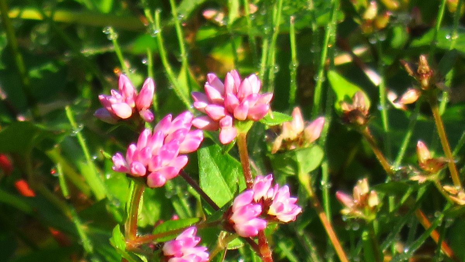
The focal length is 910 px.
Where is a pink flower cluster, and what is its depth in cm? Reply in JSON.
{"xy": [160, 150], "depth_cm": 14.2}
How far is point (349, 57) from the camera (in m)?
0.221
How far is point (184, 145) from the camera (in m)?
0.146
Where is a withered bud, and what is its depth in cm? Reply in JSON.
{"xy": [360, 202], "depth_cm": 16.9}
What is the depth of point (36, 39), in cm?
24.9
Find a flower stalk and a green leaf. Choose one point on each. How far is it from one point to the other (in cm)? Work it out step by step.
Flower stalk: pixel (445, 143), depth ≈ 16.9 cm
Green leaf: pixel (219, 174), depth ≈ 15.8 cm
Offset in the image plane ≈ 4.2 cm
Depth offset = 16.9 - 15.8 = 1.1 cm
Total distance = √(offset in the image plane² + depth offset²) = √(4.2² + 1.1²) = 4.3 cm
